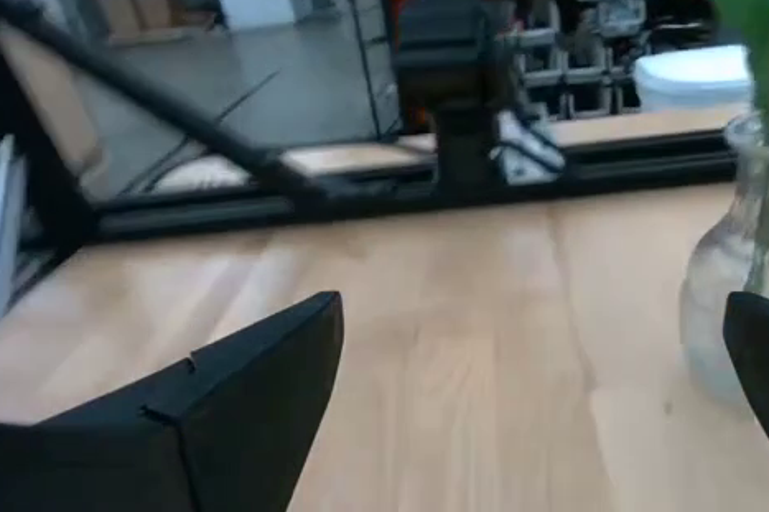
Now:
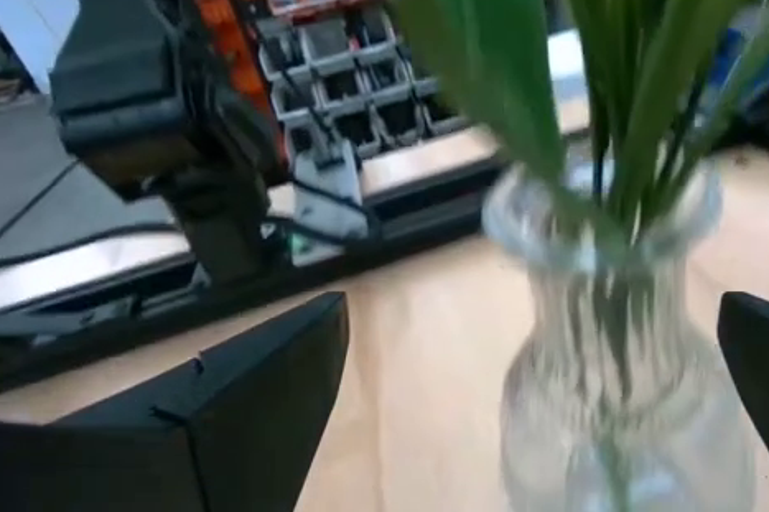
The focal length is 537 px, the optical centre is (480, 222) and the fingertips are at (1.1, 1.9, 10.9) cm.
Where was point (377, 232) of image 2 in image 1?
[574, 172]
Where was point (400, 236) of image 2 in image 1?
[591, 178]
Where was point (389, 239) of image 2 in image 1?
[582, 178]
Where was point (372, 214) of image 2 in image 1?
[568, 159]
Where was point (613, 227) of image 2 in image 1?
out of view
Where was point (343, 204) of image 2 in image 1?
[550, 147]
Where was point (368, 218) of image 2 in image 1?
[566, 160]
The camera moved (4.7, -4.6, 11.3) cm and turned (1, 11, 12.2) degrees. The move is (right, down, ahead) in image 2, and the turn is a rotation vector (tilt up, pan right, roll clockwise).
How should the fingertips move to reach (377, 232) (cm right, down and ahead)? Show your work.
Match in image 1: (574, 172)
Lens distortion: small
With the camera's turn undone = (574, 172) rotated by (-1, -11, -12.2) degrees = (459, 174)
Parallax in x = 459 - 377 = 82 px
Pixels from centre = 459 - 480 = -21 px
Depth = (focal length * move right - pixels from centre * move ahead) / parallax = (537 * 4.7 - (-21) * 11.3) / 82 = (2523.9 - (-237.3)) / 82 = 2761.2 / 82 = 33.7 cm
Right of the camera = (x - centre x) * depth / focal length = (377 - 480) * 33.7 / 537 = -6.5 cm
Down from the camera = (y - centre y) * depth / focal length = (232 - 222) * 33.7 / 537 = 0.6 cm
From the fingertips = (right, down, depth) - fingertips = (-6.5, 0.6, 33.7) - (1.1, 1.9, 10.9) = (-7.6, -1.3, 22.8) cm
Between the fingers? no
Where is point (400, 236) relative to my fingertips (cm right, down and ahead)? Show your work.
Match in image 1: (591, 178)
Lens distortion: small
With the camera's turn undone = (591, 178) rotated by (-1, -11, -12.2) degrees = (477, 177)
Parallax in x = 477 - 400 = 77 px
Pixels from centre = 477 - 480 = -3 px
Depth = (focal length * move right - pixels from centre * move ahead) / parallax = (537 * 4.7 - (-3) * 11.3) / 77 = (2523.9 - (-33.9)) / 77 = 2557.8 / 77 = 33.2 cm
Right of the camera = (x - centre x) * depth / focal length = (400 - 480) * 33.2 / 537 = -4.9 cm
Down from the camera = (y - centre y) * depth / focal length = (236 - 222) * 33.2 / 537 = 0.9 cm
From the fingertips = (right, down, depth) - fingertips = (-4.9, 0.9, 33.2) - (1.1, 1.9, 10.9) = (-6.0, -1.0, 22.3) cm
Between the fingers? no
